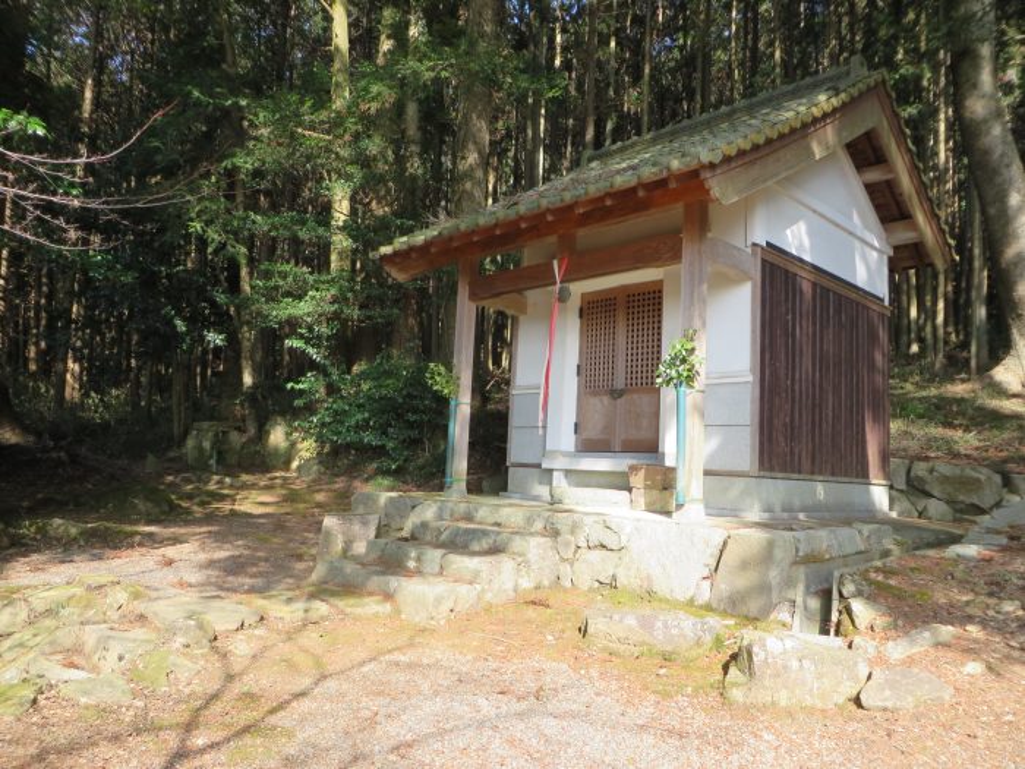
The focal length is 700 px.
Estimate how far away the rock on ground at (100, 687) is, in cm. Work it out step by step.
Endpoints: (58, 689), (131, 689)
Actual size ~ 34.7 cm
Size in the image = 131 - 58 = 73 px
Depth = focal length * actual size / size in the image = 700 * 34.7 / 73 = 332.7 cm
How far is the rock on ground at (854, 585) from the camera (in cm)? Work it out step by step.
Endpoints: (837, 587), (870, 587)
Actual size ~ 22.4 cm
Size in the image = 870 - 837 = 33 px
Depth = focal length * actual size / size in the image = 700 * 22.4 / 33 = 475.2 cm
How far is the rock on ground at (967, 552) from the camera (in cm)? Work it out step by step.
Endpoints: (945, 550), (990, 555)
Actual size ~ 36.0 cm
Size in the image = sqrt((990 - 945)**2 + (555 - 550)**2) = 45 px
Depth = focal length * actual size / size in the image = 700 * 36.0 / 45 = 560.0 cm
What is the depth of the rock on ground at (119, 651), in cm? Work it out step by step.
Endpoints: (80, 637), (156, 645)
Actual size ~ 40.6 cm
Size in the image = sqrt((156 - 80)**2 + (645 - 637)**2) = 76 px
Depth = focal length * actual size / size in the image = 700 * 40.6 / 76 = 373.9 cm
